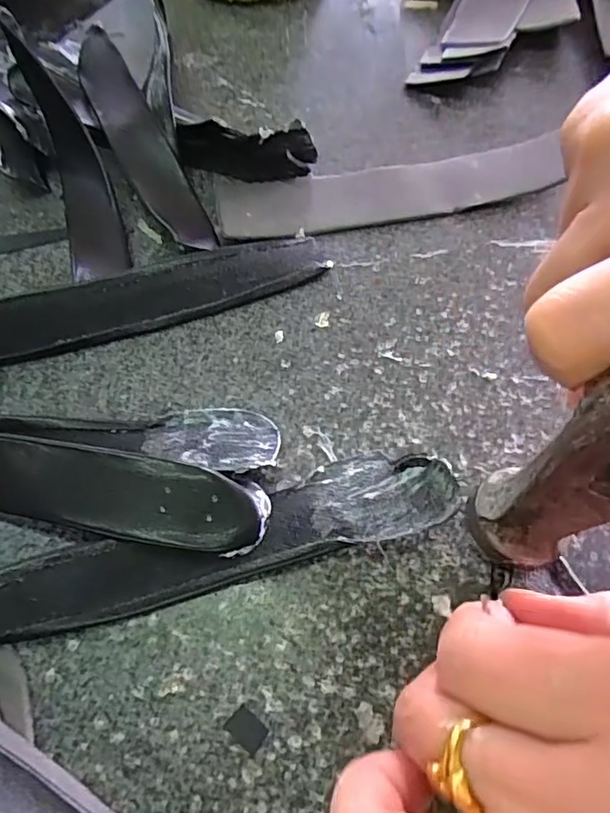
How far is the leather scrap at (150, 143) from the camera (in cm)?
26.6
